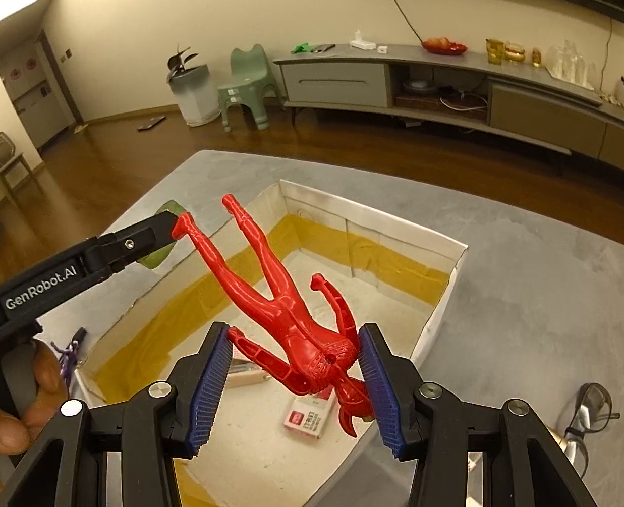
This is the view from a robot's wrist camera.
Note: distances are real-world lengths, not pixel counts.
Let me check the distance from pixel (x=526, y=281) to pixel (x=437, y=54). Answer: 1332 millimetres
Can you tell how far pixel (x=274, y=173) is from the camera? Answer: 603 millimetres
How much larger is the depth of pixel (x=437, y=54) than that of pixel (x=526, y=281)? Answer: 841 millimetres
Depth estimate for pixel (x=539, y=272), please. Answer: 341 millimetres
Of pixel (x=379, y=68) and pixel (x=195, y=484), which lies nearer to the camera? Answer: pixel (x=195, y=484)
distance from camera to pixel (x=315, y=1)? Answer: 1367 millimetres
